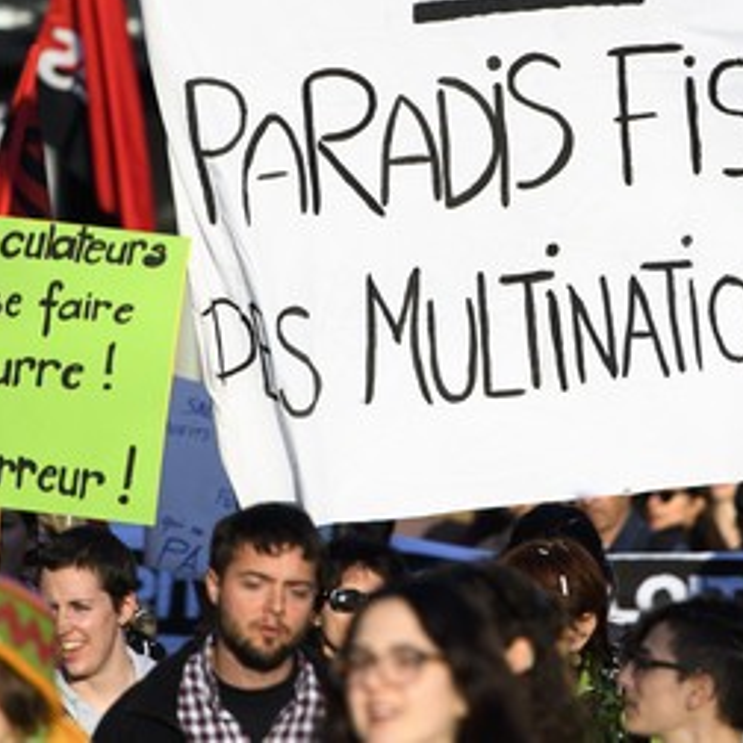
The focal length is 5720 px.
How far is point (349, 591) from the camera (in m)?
12.255
